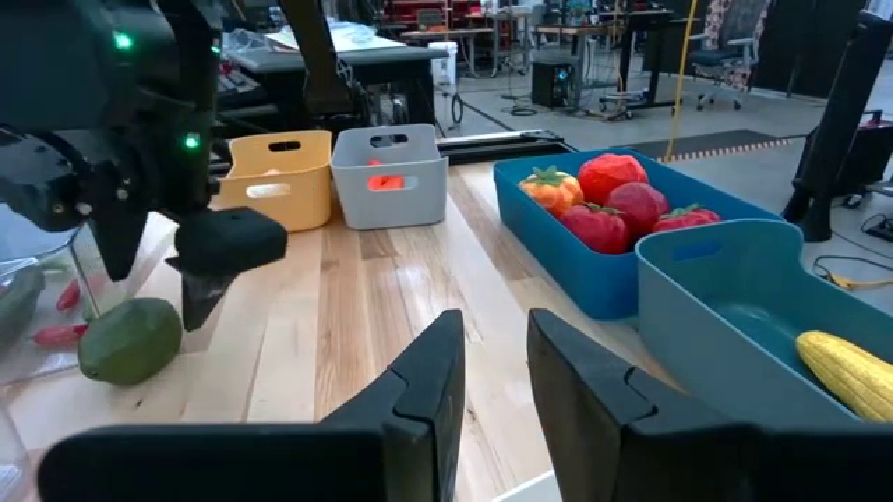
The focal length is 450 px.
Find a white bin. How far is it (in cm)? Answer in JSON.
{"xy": [398, 147], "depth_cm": 68.5}
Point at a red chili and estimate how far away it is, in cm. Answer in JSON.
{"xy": [70, 299], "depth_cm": 32.4}
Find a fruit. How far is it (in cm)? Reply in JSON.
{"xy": [854, 374], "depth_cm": 27.1}
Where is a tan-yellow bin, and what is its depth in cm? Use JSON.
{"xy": [276, 181], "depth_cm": 50.6}
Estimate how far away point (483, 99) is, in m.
5.779
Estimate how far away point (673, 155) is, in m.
3.727
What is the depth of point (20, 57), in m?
0.191
